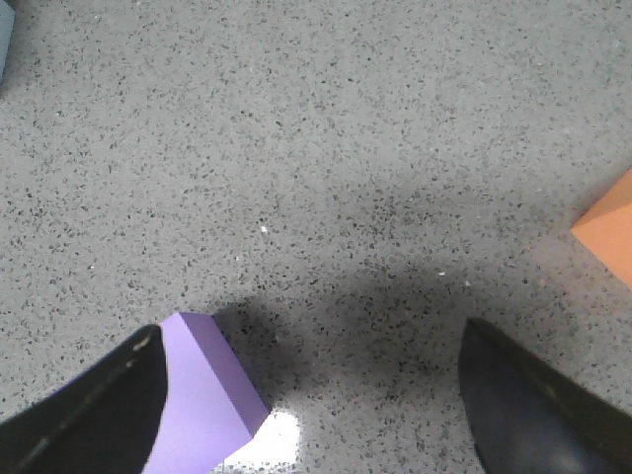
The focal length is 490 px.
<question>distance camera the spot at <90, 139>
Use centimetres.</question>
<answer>28.1 centimetres from the camera.</answer>
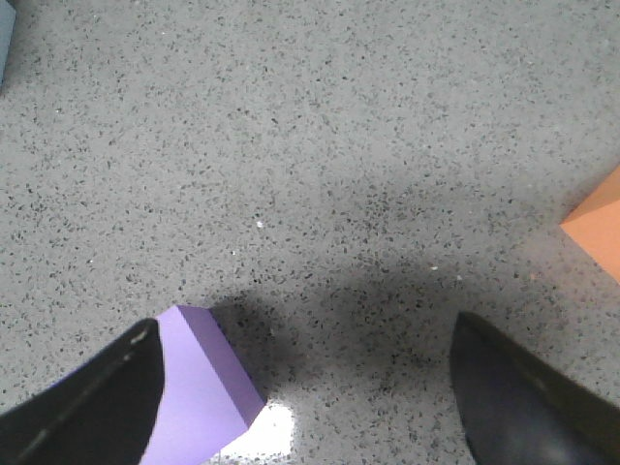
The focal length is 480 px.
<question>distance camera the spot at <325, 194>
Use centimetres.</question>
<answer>27.1 centimetres from the camera.</answer>
